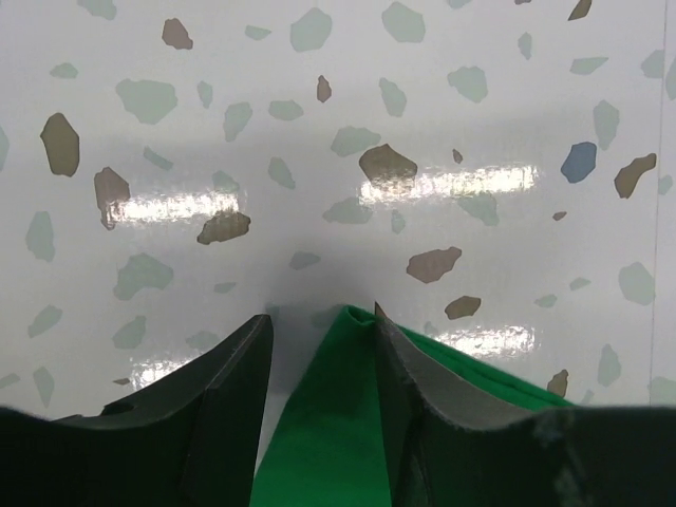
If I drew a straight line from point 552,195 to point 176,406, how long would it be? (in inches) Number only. 5.6
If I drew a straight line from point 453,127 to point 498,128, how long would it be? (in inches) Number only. 0.6
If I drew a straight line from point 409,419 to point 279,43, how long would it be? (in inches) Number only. 4.9
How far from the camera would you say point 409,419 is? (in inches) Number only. 3.2
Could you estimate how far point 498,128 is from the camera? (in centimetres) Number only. 14.6
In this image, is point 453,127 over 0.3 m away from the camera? Nope.
